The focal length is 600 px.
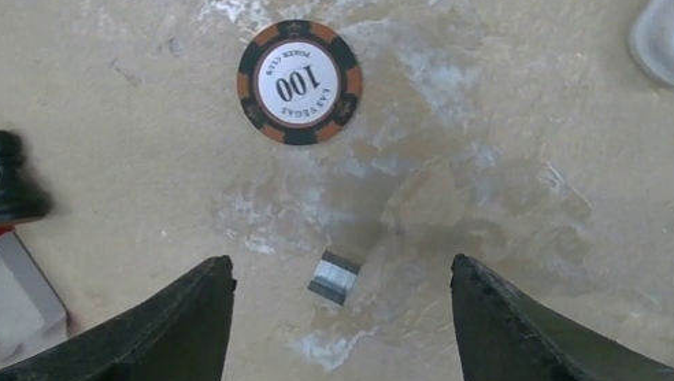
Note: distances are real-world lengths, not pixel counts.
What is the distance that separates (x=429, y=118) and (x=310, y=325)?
0.083 m

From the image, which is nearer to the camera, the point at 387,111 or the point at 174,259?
the point at 387,111

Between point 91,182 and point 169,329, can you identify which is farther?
point 91,182

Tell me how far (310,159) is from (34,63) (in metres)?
0.101

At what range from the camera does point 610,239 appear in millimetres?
190

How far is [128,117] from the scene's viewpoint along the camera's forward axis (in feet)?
0.669

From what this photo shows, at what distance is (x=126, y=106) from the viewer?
20.3cm

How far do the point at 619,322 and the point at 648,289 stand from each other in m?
0.014

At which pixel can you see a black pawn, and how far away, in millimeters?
[10, 181], 203 millimeters

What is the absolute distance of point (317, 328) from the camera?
0.210 m

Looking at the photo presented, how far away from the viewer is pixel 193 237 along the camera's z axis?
20.9cm

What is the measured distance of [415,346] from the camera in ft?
0.676

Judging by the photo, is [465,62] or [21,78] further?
[21,78]

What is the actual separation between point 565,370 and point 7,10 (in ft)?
0.680

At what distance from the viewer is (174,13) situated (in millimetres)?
195

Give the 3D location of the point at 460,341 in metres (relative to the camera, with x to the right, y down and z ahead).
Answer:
(0.029, 0.036, 0.139)

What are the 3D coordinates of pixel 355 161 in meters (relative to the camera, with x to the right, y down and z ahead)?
(0.006, -0.010, 0.196)

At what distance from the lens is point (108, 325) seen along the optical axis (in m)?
0.097
